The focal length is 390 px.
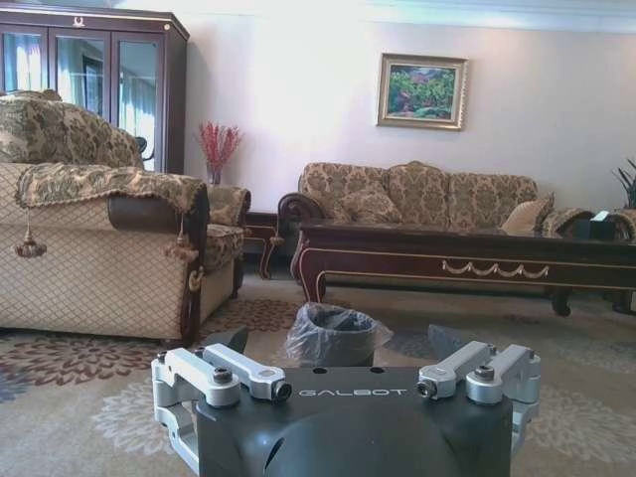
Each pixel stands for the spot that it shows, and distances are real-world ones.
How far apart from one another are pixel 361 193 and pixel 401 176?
439 millimetres

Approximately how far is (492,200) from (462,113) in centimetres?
88.7

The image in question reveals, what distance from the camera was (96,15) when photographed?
10.343 ft

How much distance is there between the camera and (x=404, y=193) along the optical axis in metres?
3.396

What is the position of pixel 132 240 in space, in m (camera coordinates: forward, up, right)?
(1.480, 0.010, -0.707)

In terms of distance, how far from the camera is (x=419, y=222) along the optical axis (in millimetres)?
3299

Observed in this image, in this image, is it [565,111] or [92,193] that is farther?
[565,111]

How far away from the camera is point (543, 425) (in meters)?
1.106

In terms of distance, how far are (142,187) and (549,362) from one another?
1.717 meters

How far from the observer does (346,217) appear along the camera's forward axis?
2.866 meters

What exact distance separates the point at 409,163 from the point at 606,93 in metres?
1.949

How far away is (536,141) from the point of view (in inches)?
143.10

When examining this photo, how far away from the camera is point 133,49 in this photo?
10.620 feet

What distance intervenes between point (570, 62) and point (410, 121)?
1.556 m

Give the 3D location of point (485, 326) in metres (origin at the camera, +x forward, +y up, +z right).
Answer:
(2.074, -0.440, 0.885)

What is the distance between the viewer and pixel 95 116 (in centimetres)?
188.6

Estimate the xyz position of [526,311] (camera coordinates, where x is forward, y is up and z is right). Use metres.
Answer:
(2.452, -0.428, 1.306)

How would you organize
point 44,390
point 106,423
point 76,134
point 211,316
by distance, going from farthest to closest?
point 211,316 → point 76,134 → point 44,390 → point 106,423

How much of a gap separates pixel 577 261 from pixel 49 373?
6.700ft

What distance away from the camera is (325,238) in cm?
165.8

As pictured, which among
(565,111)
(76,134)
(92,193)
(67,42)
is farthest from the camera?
(565,111)

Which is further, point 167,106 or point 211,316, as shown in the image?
point 167,106

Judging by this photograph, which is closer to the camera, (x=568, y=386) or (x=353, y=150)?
(x=568, y=386)
